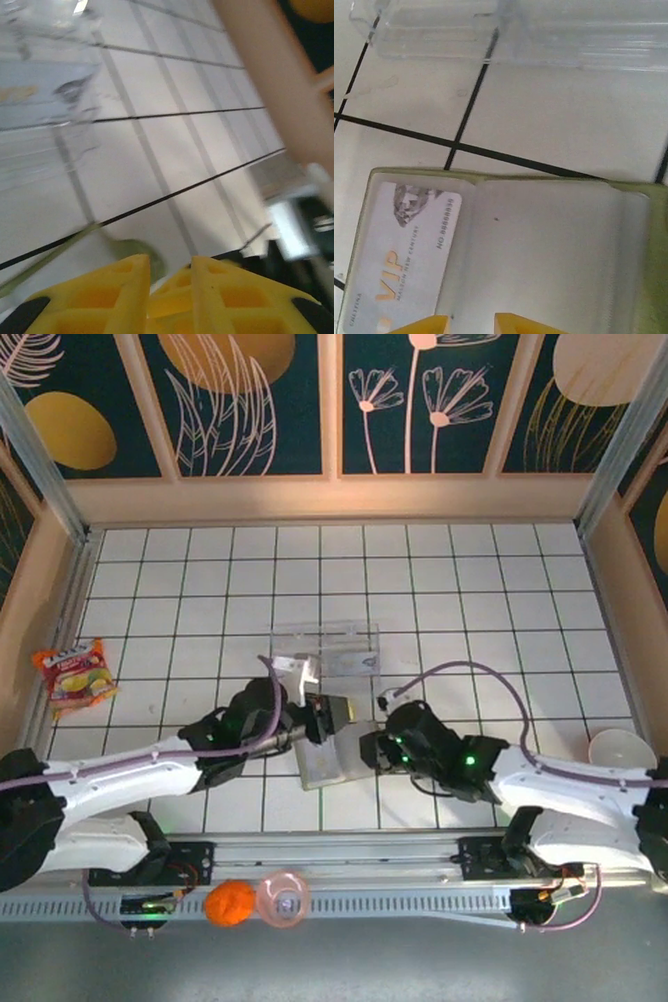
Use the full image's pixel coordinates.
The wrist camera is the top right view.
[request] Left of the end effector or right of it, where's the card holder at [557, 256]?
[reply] Right
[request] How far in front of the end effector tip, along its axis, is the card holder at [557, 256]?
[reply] 0.054 metres
